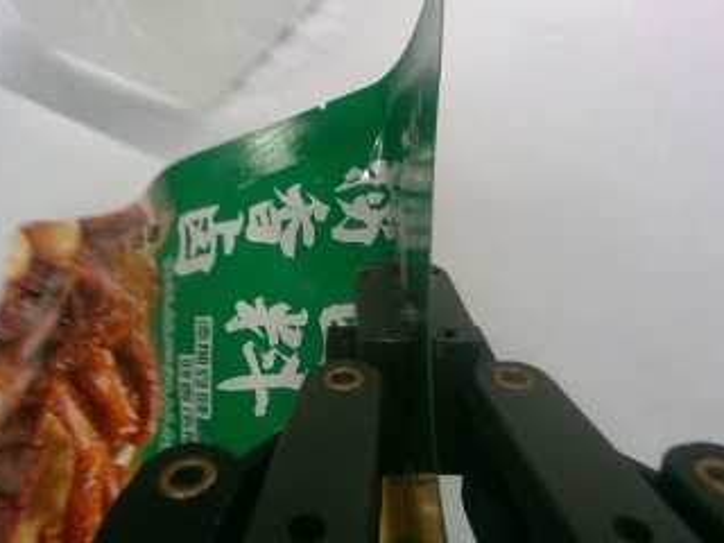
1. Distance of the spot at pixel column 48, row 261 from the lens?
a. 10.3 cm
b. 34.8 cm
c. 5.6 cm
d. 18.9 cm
d
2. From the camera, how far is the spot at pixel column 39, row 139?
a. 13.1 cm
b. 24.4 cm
b
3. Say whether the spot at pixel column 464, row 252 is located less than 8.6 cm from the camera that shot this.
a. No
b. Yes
a
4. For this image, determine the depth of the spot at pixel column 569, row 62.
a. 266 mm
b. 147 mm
a
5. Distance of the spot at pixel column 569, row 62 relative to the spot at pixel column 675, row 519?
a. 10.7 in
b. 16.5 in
a
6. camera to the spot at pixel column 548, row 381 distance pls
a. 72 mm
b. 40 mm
a
